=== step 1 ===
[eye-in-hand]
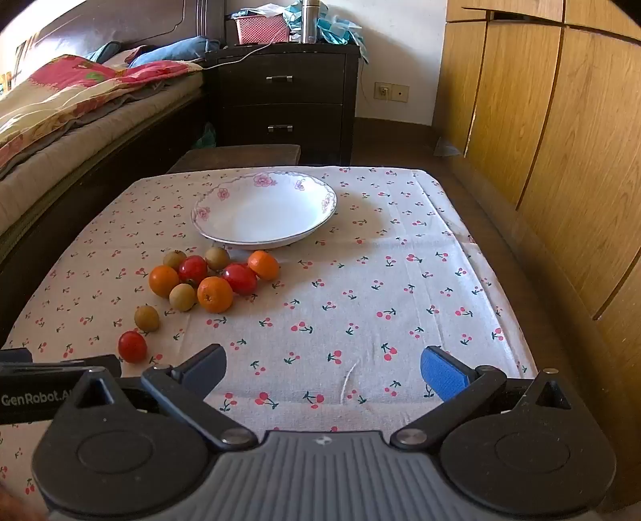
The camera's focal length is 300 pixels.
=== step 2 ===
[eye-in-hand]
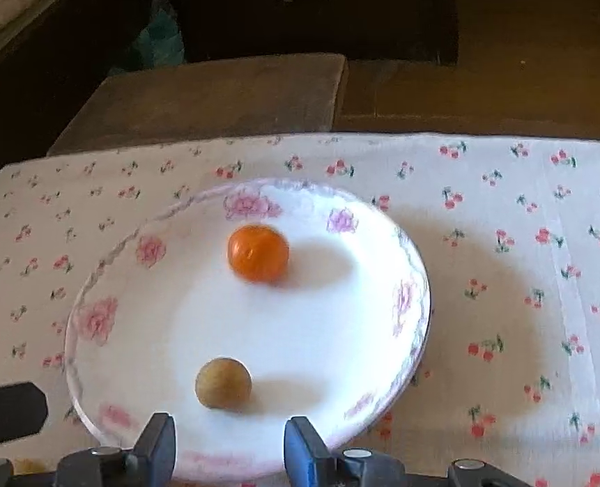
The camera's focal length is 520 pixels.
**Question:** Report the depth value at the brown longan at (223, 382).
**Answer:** 228 millimetres.

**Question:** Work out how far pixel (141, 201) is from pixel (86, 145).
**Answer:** 126 millimetres.

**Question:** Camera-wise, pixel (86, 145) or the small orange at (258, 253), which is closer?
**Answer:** The small orange at (258, 253).

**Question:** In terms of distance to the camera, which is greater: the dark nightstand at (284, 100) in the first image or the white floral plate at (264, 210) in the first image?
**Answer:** The dark nightstand.

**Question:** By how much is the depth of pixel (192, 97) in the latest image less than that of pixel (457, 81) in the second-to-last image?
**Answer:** 468 millimetres.

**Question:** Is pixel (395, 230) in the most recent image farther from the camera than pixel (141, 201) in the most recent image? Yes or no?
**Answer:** No.

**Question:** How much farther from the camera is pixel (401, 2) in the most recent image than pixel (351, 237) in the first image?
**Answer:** 489 millimetres.

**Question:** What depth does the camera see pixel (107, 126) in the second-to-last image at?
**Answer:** 419 millimetres.

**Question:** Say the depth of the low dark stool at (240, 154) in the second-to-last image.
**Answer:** 580 millimetres.

